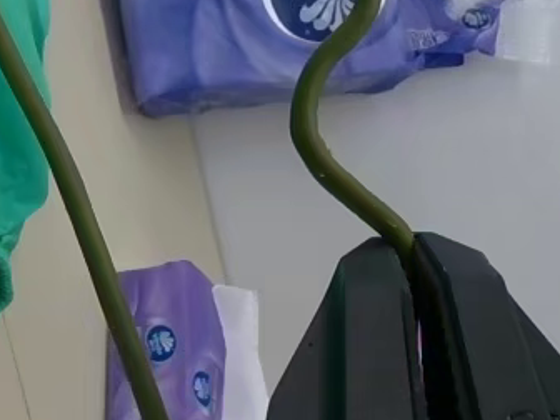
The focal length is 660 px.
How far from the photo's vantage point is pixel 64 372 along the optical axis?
0.398 m

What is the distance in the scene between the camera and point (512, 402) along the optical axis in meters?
0.063

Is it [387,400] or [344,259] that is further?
[344,259]

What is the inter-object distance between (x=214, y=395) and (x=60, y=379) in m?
0.107

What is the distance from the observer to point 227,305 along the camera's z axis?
0.513 metres

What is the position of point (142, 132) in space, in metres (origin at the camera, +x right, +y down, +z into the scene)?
(-0.120, -0.069, 0.594)

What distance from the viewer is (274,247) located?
721 millimetres

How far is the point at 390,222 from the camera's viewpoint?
94 mm

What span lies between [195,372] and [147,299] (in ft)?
0.202

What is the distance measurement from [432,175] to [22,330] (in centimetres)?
45.6

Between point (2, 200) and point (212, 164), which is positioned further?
point (212, 164)

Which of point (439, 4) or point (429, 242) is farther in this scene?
point (439, 4)

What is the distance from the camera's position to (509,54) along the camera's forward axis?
654 millimetres

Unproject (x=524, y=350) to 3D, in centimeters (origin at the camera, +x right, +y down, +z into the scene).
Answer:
(2.6, 1.5, 6.9)

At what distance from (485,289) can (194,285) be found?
413 mm

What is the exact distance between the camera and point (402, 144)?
0.689 metres

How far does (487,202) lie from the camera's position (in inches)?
27.10
